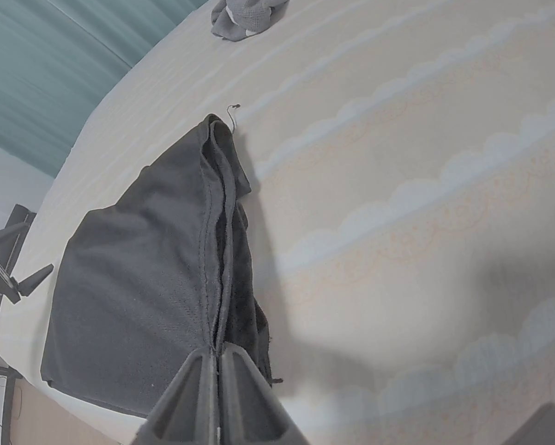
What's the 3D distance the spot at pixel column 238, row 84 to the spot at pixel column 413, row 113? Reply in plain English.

My estimate is 7.4 inches.

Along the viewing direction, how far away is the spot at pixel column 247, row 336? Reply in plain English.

Close to 4.2 inches.

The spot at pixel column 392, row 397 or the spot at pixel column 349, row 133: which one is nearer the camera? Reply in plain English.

The spot at pixel column 392, row 397 is in front.

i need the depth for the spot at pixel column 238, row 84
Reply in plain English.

Around 9.7 inches.

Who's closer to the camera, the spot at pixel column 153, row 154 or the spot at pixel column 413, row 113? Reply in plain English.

Should be the spot at pixel column 413, row 113.

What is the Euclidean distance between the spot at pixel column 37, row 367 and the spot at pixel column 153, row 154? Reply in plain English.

15.4 inches or so.

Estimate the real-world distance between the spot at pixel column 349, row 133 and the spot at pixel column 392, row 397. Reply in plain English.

Looks like 5.5 inches.

